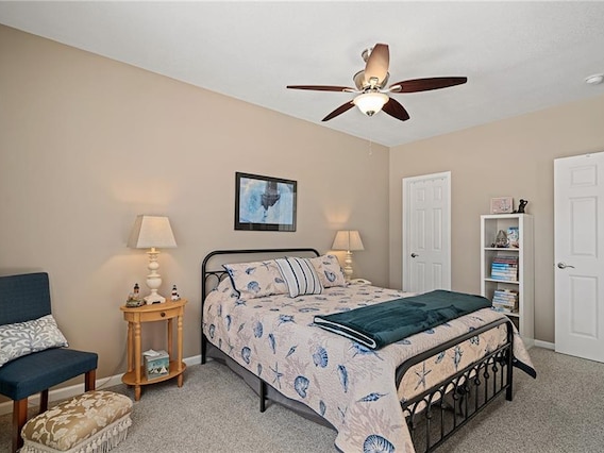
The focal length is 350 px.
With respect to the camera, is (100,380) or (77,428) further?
(100,380)

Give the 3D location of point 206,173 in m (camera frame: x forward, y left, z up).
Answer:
(3.65, 0.98, 0.55)

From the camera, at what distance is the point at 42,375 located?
6.76 ft

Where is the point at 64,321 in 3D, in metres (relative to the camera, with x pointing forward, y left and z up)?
(2.83, 1.87, -0.75)

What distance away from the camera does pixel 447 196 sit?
502 centimetres

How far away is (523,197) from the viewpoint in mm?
4236

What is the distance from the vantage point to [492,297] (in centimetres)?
435

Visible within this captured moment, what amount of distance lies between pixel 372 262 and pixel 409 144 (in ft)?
6.45

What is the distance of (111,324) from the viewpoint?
3050 mm

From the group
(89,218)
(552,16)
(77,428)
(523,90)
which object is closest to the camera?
(77,428)

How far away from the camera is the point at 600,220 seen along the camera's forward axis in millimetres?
3561

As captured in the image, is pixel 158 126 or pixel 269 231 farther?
pixel 269 231

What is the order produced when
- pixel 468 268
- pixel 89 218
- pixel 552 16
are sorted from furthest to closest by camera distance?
pixel 468 268
pixel 89 218
pixel 552 16

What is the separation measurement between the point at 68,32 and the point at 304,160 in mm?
2651

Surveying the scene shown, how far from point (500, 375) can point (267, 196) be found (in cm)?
294

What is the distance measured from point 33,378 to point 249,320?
4.37 ft

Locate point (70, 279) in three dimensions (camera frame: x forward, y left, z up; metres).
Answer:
(2.85, 1.84, -0.42)

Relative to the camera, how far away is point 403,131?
4.93 meters

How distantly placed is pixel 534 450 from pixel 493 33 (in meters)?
2.82

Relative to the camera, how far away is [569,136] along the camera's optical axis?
3.87 metres

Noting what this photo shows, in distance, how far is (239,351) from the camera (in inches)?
111

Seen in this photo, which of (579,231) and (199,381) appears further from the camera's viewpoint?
(579,231)

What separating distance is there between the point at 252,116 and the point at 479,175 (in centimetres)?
310
